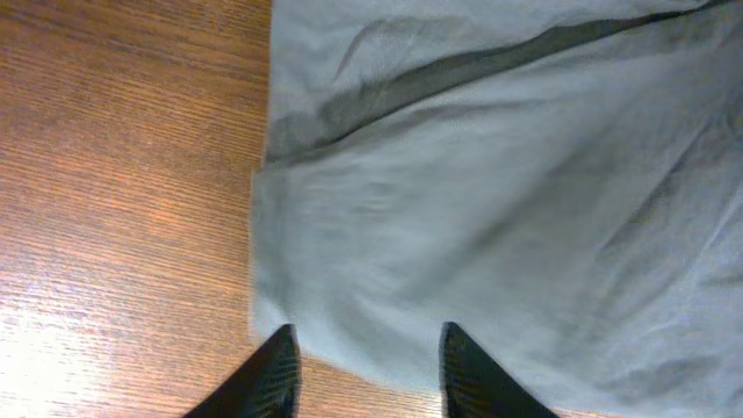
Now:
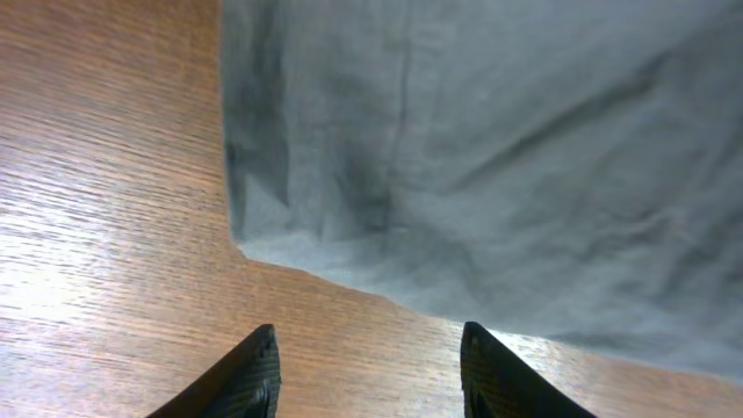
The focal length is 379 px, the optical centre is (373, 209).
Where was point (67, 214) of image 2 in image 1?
[128, 315]
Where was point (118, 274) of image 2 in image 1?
[157, 359]
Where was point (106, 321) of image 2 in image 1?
[140, 399]
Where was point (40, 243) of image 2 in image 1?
[103, 338]
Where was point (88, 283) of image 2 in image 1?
[133, 368]
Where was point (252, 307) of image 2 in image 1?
hidden
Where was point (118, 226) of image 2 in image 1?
[163, 322]
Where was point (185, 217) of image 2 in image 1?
[210, 313]
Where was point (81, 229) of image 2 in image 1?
[136, 325]
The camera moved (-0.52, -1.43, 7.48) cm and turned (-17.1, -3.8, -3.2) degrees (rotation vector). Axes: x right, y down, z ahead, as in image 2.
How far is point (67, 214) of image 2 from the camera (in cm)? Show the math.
Same point in image 1: (128, 315)
Lens distortion: small
Corrected for the turn = (128, 315) rotated by (17.1, 3.8, 3.2) degrees = (167, 185)
Parallax in x = 167 - 67 = 100 px
Pixels from centre = 167 - 373 = -206 px
Depth = (focal length · move right - pixels from centre · move ahead) / parallax = (379 · (-0.52) - (-206) · 7.48) / 100 = (-197.08 - (-1540.88)) / 100 = 1343.8 / 100 = 13.4 cm
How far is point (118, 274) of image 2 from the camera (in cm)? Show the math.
Same point in image 1: (157, 359)
Lens distortion: small
Corrected for the turn = (157, 359) rotated by (17.1, 3.8, 3.2) degrees = (197, 226)
Parallax in x = 197 - 118 = 79 px
Pixels from centre = 197 - 373 = -176 px
Depth = (focal length · move right - pixels from centre · move ahead) / parallax = (379 · (-0.52) - (-176) · 7.48) / 79 = (-197.08 - (-1316.48)) / 79 = 1119.4 / 79 = 14.2 cm
